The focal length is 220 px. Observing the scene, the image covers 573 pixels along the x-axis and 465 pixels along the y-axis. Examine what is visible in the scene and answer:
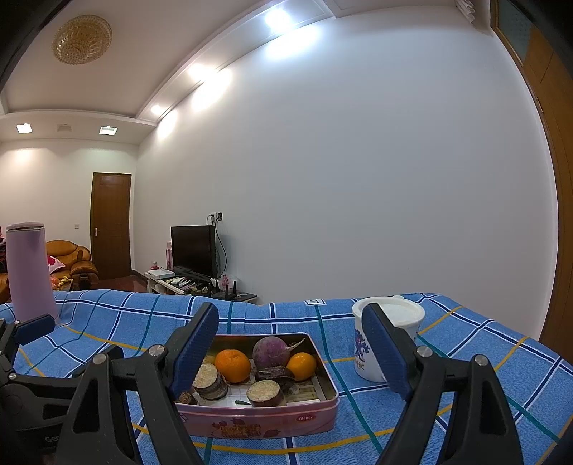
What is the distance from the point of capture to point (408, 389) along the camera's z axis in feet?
0.198

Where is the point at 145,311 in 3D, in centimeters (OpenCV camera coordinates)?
(-27.0, 12.1, 33.6)

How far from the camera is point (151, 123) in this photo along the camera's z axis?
281.2 cm

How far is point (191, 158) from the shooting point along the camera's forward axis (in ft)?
6.942

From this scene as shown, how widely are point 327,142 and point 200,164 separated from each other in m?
1.389

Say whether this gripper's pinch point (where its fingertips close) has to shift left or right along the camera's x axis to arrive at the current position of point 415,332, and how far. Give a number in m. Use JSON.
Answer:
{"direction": "right", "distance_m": 0.151}

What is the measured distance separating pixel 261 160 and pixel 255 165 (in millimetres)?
67

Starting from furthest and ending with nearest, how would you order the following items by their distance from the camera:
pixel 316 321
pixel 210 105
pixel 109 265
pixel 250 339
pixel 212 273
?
pixel 109 265, pixel 210 105, pixel 212 273, pixel 316 321, pixel 250 339

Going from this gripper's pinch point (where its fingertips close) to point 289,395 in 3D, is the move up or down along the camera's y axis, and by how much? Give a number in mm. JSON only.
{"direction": "down", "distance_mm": 139}

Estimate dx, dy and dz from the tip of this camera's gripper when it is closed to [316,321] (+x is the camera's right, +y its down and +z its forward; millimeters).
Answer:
(44, 88, 218)

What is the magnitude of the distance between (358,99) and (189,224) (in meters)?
1.941

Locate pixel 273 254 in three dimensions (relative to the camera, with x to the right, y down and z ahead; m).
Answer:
(-0.109, 0.052, 1.518)

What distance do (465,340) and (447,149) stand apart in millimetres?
1040

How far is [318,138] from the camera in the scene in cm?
126.3

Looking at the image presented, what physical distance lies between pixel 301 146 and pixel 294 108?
324 millimetres

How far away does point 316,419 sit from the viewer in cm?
15.4

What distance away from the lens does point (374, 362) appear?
0.231 meters

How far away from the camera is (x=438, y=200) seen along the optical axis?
0.897m

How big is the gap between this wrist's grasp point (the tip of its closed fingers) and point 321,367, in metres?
0.143

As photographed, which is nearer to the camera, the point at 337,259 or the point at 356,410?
the point at 356,410

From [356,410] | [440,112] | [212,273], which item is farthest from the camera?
[212,273]

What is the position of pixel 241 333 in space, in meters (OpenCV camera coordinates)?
(-0.077, 0.139, 0.329)

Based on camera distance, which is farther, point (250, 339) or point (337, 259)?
point (337, 259)

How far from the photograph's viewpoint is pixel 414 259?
0.996 m

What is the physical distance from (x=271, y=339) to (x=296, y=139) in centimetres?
137.5

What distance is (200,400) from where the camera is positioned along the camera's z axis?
19.4 cm

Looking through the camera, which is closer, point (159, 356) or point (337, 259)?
point (159, 356)
